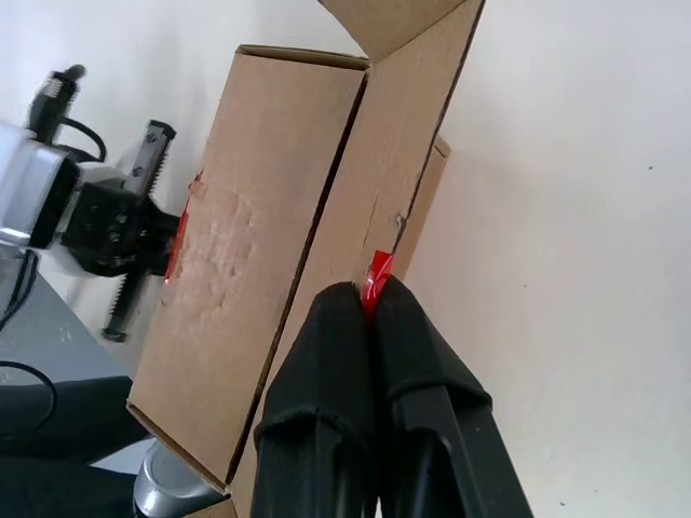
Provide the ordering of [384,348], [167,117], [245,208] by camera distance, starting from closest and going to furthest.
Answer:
[384,348] → [245,208] → [167,117]

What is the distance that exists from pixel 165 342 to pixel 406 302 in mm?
112

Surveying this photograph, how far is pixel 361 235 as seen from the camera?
4.10 inches

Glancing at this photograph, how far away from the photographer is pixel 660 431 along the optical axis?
154 millimetres

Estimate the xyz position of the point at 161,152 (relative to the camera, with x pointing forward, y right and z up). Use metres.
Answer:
(0.227, -0.094, 0.057)

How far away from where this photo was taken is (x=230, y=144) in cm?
15.1

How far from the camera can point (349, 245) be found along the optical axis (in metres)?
0.11

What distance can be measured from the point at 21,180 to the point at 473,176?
0.19 m

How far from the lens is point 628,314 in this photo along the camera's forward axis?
162 millimetres

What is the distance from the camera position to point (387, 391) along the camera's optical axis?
0.06 m

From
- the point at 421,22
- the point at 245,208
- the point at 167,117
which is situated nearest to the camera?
the point at 421,22

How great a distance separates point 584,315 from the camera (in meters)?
0.17

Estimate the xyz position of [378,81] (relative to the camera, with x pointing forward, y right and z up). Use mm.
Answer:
(126, 13, 53)

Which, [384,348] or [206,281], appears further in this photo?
[206,281]

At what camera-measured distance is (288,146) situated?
0.14 m

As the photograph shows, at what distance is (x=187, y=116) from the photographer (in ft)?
0.97

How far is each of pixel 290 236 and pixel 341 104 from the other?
4.5cm

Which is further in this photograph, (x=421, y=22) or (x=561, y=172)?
(x=561, y=172)

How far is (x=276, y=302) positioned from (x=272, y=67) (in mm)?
81

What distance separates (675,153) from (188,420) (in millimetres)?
205

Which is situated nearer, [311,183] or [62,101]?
[311,183]

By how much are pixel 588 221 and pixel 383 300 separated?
133 millimetres

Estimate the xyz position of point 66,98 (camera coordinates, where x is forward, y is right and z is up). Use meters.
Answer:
(0.178, -0.114, 0.068)
